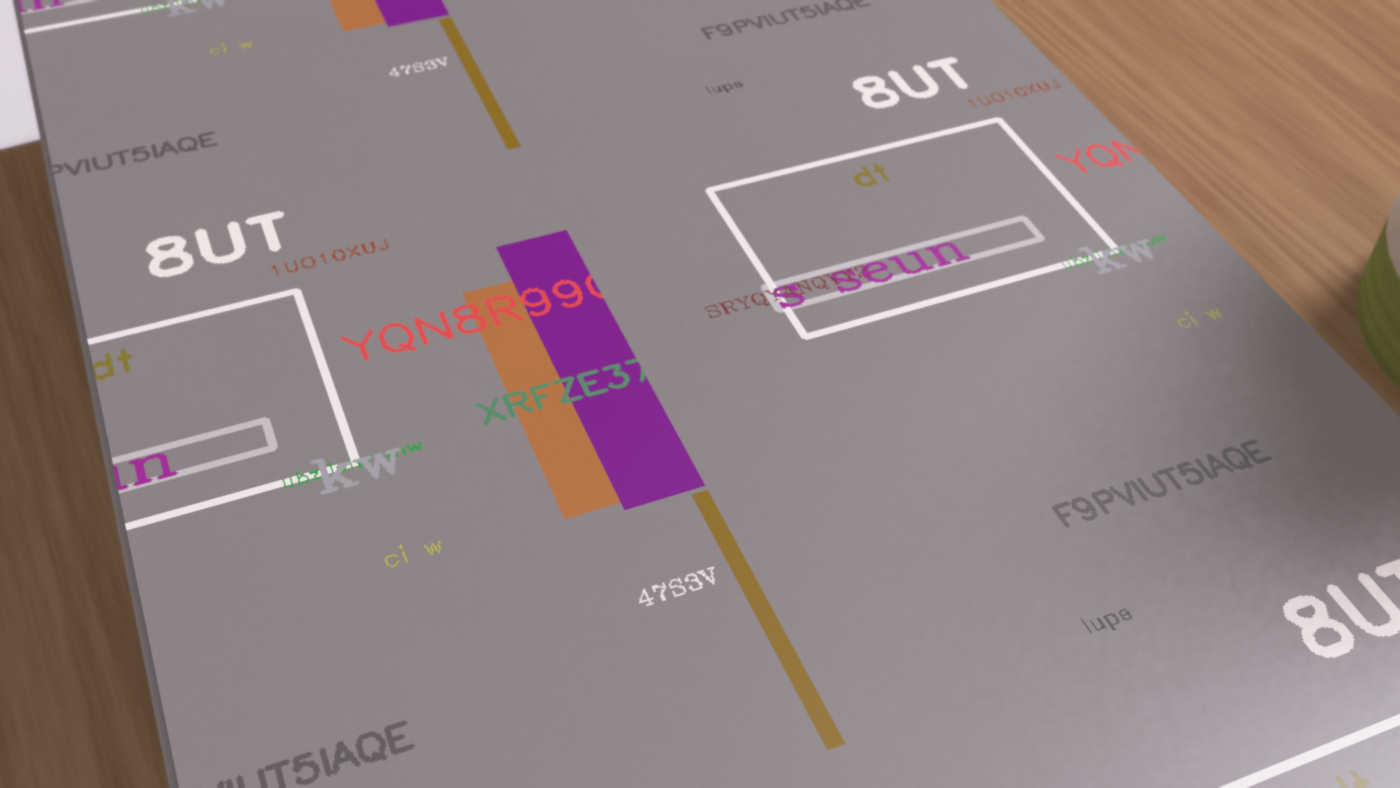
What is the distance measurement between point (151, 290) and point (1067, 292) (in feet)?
0.398

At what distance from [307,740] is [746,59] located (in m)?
0.131

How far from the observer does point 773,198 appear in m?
0.217

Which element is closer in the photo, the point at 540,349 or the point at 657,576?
the point at 657,576

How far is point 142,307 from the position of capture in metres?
0.198

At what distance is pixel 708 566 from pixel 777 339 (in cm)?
3.8

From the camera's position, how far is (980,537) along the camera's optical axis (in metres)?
0.175

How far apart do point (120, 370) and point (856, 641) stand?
9.7cm

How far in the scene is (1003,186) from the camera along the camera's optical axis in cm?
22.0

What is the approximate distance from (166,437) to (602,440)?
5.2 centimetres

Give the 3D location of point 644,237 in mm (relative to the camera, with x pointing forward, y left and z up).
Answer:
(210, 8, 22)

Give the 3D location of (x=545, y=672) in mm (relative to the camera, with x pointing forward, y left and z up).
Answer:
(161, 16, -29)

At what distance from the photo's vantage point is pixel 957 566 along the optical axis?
172 millimetres

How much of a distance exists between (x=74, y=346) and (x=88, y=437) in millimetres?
20

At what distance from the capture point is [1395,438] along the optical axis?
18.8cm

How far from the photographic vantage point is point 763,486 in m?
0.180

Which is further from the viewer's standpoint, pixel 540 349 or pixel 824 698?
pixel 540 349

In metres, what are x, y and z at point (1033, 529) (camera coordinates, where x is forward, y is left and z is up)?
(0.176, -0.039, -0.016)

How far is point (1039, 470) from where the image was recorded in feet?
0.599

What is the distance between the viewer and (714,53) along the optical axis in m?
0.241
